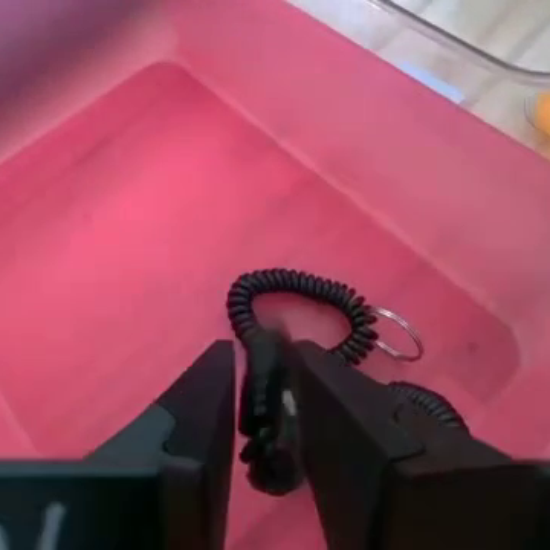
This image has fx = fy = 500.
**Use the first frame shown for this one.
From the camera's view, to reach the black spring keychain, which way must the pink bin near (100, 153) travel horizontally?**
Right

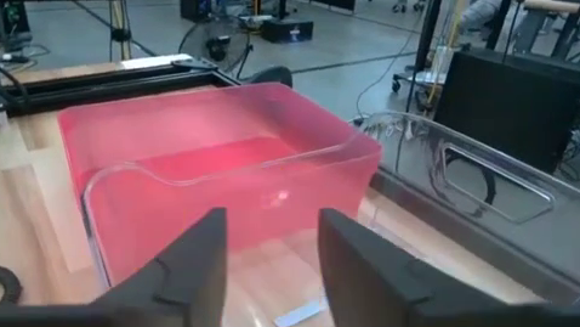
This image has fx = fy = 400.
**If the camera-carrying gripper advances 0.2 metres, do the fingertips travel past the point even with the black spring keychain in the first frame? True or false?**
True

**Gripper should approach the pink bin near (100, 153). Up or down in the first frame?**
Up

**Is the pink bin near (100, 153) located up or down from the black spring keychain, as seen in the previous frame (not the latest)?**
Up

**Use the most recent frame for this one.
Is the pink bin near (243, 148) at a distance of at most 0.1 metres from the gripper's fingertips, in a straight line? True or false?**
False

